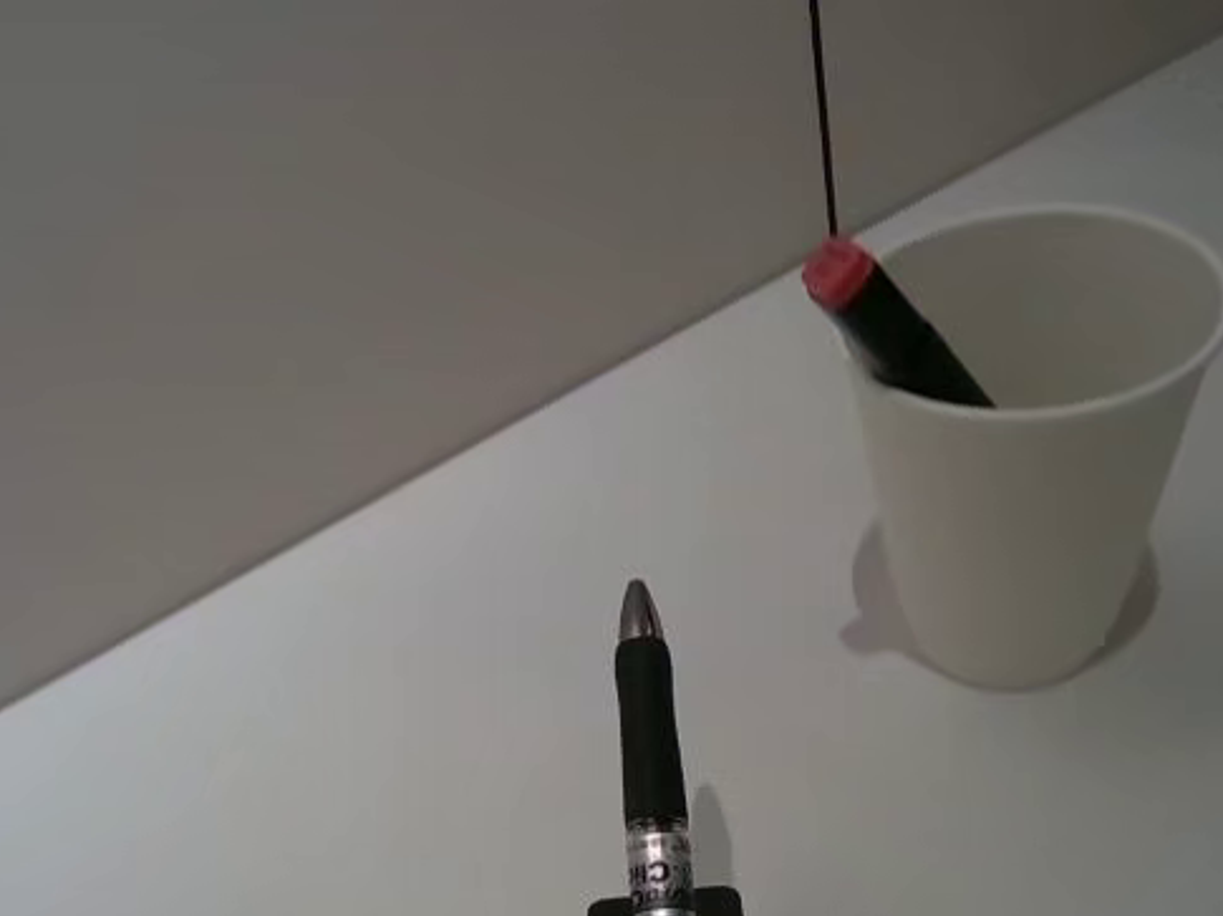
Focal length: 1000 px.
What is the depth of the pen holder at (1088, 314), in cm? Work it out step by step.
Real size ≈ 13.4 cm
Edge pixels: (920, 647), (1090, 207)
Size in pixels = √((1090 − 920)² + (647 − 207)²) = 472 px
Distance = focal length × real size / size in pixels = 1000 × 13.4 / 472 = 28.4 cm
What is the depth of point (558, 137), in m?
0.40
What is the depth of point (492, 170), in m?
0.40
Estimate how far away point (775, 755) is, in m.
0.31
